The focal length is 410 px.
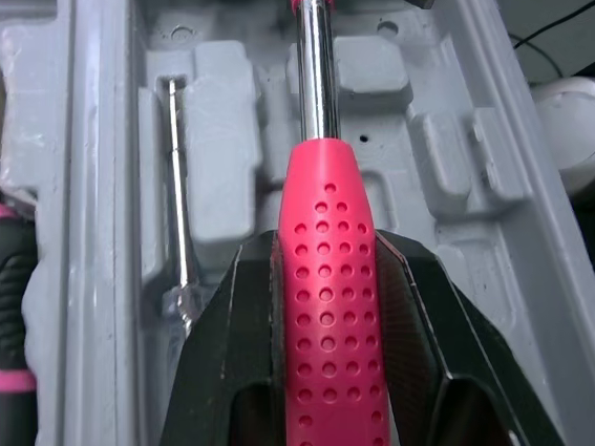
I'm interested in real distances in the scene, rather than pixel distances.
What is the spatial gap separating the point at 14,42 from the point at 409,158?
114 millimetres

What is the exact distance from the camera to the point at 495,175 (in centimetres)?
11.0

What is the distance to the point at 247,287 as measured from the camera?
0.071m

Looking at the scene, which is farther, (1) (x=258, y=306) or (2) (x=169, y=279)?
(2) (x=169, y=279)

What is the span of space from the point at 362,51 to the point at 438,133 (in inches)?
1.23

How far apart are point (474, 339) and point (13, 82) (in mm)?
125

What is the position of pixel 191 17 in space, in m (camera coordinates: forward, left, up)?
(0.136, 0.035, 0.068)

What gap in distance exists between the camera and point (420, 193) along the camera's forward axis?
119mm

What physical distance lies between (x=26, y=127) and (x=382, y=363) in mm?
103

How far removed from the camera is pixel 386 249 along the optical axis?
8.1 cm

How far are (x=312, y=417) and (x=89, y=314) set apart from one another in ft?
0.175

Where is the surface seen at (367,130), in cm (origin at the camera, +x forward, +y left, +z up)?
(12.3, -2.1, 2.8)

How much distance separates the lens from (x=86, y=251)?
9.5 centimetres

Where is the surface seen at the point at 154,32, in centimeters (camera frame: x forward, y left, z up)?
(13.1, 4.5, 6.0)

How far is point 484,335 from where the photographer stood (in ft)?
0.205

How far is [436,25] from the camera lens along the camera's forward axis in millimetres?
142

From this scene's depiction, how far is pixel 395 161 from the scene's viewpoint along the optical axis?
0.121m

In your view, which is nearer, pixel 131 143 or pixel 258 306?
pixel 258 306

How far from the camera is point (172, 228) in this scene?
0.105 metres

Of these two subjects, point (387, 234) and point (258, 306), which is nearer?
point (258, 306)

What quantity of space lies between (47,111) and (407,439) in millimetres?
112
